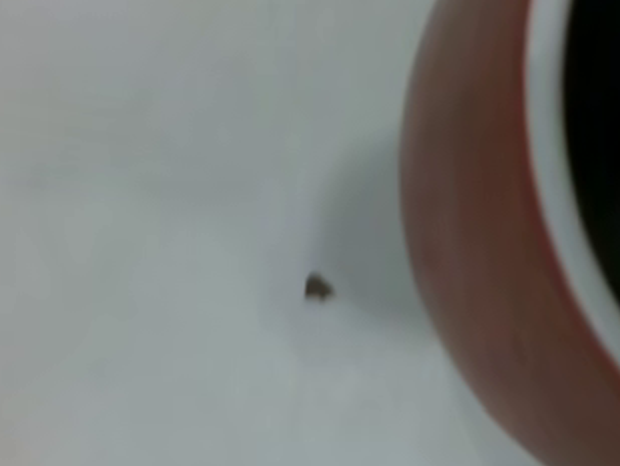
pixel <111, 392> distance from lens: 19.7 cm
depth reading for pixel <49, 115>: 20.1 cm
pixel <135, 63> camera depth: 20.1 cm
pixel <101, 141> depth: 20.0 cm
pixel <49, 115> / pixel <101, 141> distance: 0.9 cm
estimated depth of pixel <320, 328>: 19.8 cm
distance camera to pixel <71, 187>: 20.0 cm
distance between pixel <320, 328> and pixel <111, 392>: 3.5 cm
